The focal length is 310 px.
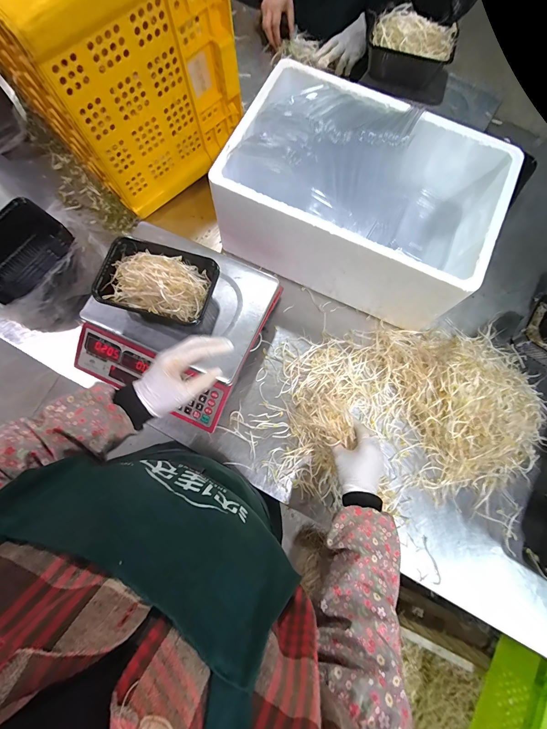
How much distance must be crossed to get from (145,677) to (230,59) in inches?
32.07

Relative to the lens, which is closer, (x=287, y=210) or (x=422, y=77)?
(x=287, y=210)

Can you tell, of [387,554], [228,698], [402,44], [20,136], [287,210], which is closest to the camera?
[228,698]

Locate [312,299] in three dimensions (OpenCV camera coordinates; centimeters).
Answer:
(8.7, -14.3, 67.1)

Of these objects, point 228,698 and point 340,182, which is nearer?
point 228,698

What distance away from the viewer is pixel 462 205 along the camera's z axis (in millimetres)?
659

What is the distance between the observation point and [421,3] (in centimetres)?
71.9

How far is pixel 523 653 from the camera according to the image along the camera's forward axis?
0.66m

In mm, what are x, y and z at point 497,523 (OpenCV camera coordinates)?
(424, 302, 578)

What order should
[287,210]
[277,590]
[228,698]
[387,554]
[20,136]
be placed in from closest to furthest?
[228,698]
[277,590]
[387,554]
[287,210]
[20,136]

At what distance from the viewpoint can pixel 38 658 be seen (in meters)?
0.15

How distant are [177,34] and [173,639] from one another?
76.9cm

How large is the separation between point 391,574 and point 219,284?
51.5 centimetres

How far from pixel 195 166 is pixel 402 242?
1.606ft

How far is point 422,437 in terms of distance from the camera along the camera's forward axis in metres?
0.61

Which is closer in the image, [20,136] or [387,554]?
[387,554]

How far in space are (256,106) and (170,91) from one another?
0.507 feet

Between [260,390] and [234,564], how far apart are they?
367 millimetres

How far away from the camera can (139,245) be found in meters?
0.50

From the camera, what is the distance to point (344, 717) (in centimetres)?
24.8

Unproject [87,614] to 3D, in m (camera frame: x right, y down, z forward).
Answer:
(-0.120, 0.162, 0.197)

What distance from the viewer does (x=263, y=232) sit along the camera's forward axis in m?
0.59

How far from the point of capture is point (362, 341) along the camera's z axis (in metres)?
0.65
